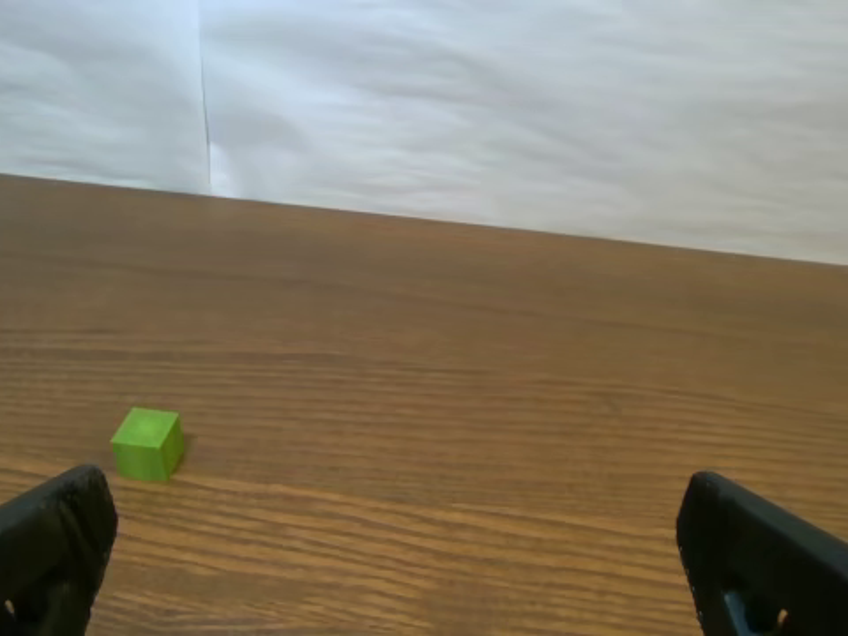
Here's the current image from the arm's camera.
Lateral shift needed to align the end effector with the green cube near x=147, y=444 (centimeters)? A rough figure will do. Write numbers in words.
Left: fourteen centimetres
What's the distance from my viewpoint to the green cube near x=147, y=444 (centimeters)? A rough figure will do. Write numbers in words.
Twenty-nine centimetres
